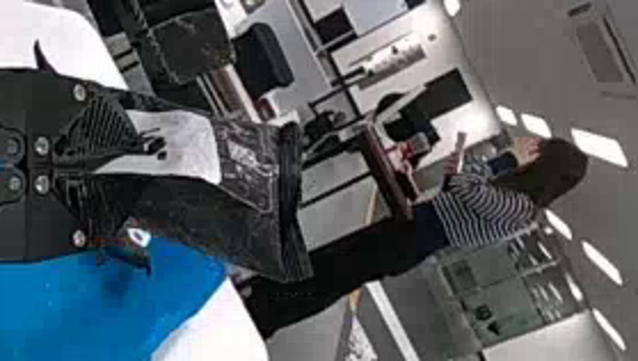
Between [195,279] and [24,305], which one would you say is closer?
[24,305]

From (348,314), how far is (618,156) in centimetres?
280.3

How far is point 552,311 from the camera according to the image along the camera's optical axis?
6950mm

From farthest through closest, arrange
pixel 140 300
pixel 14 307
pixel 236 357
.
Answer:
pixel 236 357 → pixel 140 300 → pixel 14 307

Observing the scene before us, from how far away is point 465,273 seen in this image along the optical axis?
23.695 ft

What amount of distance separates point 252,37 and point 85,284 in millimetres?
1114

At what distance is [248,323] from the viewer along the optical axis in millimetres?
757

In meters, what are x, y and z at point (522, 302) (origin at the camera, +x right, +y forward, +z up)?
(2.800, 7.040, -1.686)

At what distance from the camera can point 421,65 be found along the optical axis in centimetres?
727.6

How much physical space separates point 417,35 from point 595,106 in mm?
3253

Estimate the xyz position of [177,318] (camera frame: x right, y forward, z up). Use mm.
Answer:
(-137, 475, -133)

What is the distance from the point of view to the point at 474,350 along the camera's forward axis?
717.4cm

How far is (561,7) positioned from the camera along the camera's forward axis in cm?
428.0

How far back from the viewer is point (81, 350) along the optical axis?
423 mm

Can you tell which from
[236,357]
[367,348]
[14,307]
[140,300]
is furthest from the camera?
[367,348]

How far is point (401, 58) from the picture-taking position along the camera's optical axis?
7302 mm

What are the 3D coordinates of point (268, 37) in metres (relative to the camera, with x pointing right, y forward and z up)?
(-0.157, 1.511, 0.443)

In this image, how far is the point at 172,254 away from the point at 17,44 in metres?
0.299

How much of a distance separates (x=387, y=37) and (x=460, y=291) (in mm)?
3819

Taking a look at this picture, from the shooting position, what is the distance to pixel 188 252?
597 mm

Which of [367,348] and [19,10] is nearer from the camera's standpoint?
[19,10]

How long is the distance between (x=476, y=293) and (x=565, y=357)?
137.6cm

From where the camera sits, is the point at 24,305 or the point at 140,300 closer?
the point at 24,305
